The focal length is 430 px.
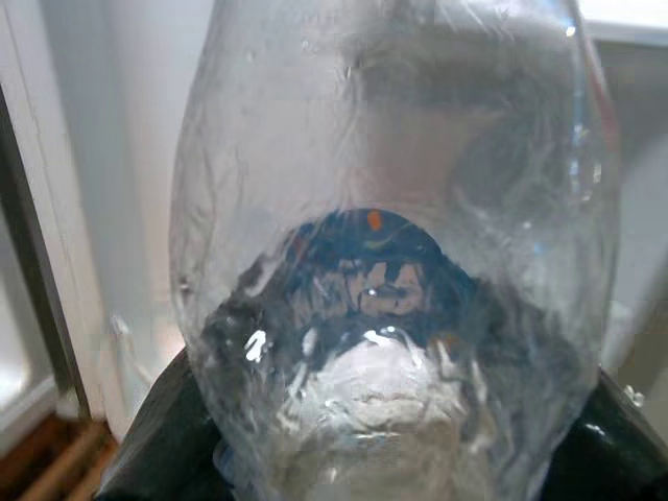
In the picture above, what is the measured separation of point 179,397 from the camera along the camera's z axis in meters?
0.07

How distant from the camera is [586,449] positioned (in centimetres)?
6.3

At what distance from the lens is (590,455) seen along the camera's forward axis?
2.46 inches

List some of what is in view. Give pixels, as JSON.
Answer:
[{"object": "bottle", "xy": [386, 262]}]

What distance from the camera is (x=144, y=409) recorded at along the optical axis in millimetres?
68
